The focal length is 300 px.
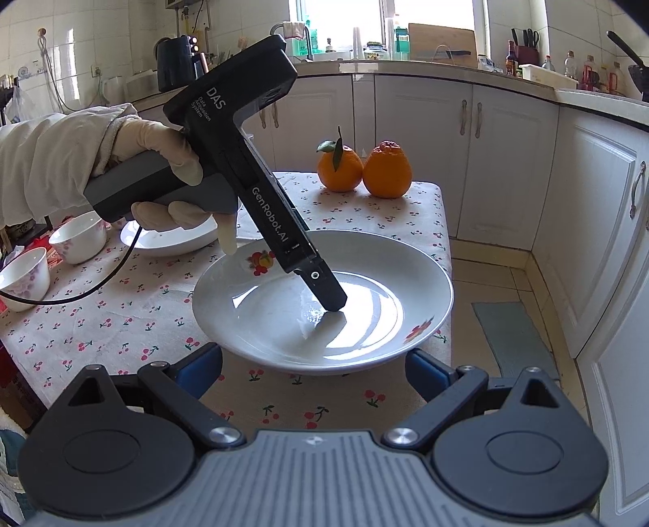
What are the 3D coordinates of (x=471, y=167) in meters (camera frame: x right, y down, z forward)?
(0.634, -0.451, 1.041)

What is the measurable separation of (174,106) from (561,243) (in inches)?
47.29

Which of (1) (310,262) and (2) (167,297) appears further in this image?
(2) (167,297)

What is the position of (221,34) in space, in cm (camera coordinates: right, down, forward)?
(-58.8, -153.5, 136.3)

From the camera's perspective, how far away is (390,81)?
3.125 feet

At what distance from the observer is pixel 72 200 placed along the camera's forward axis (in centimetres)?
20.5

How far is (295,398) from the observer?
0.632 feet

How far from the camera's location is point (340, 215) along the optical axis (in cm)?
43.1

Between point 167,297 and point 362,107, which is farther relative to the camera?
point 362,107

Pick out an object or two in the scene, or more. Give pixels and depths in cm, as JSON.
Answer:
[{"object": "plate", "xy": [260, 316], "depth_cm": 20.7}, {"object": "cherry-print tablecloth", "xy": [122, 308], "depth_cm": 27.7}]

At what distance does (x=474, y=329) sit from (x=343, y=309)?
924mm

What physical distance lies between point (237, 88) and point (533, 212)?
1336mm

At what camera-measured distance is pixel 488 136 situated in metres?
0.941

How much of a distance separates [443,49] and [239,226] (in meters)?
1.460

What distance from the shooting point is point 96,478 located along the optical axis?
0.036 meters

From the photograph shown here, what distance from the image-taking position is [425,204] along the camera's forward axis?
0.452 meters

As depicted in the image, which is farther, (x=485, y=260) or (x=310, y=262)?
(x=485, y=260)

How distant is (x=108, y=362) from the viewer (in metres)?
0.217
